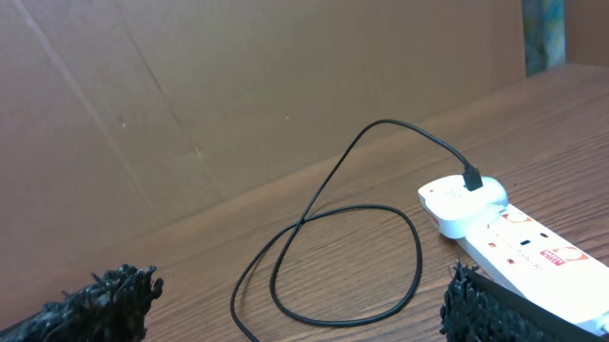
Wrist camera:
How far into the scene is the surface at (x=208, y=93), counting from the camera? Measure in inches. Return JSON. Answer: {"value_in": 22.5}
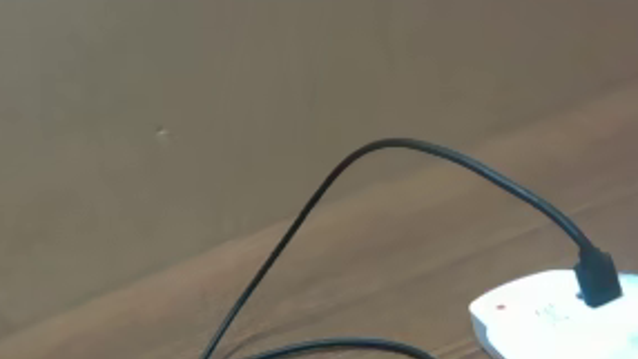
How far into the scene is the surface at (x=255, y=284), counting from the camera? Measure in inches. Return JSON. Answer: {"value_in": 21.1}
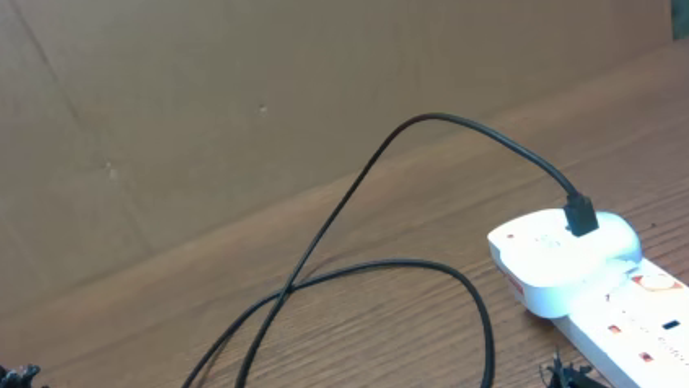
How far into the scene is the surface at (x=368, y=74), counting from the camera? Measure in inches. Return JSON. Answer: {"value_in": 23.8}
